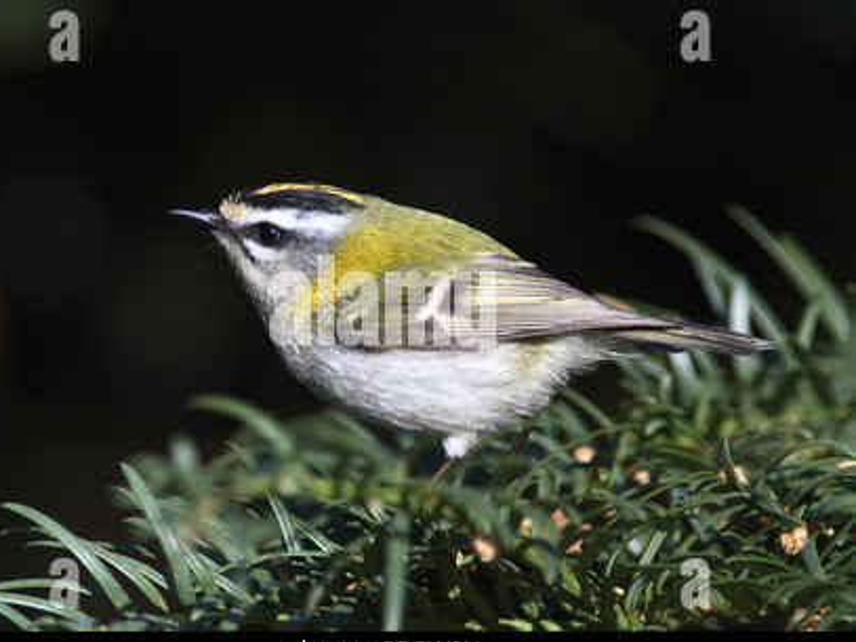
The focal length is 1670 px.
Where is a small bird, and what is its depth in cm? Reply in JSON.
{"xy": [423, 310], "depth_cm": 24.4}
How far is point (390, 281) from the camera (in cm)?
24.9
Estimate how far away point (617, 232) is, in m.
0.319
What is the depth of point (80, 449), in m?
0.304
